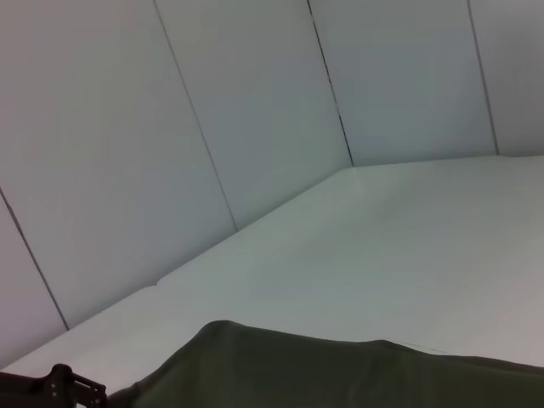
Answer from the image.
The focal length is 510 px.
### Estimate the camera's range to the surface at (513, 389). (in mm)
415 millimetres

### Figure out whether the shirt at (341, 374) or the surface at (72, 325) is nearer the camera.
the shirt at (341, 374)

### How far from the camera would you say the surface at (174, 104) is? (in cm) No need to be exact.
99 centimetres

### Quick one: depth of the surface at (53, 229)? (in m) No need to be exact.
0.87 metres

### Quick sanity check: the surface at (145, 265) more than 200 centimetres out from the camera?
no

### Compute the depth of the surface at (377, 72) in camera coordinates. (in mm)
1111 millimetres

